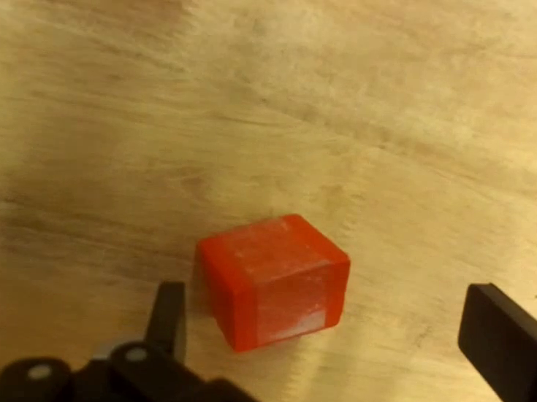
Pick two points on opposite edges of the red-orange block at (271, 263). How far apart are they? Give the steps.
Physical size ≈ 4.3 cm
Endpoints: (260, 221), (292, 337)
Apparent size = √((292 - 260)² + (337 - 221)²) = 120 px
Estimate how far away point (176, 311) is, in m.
0.136
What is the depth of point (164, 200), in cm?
18.9
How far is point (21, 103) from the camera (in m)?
0.171
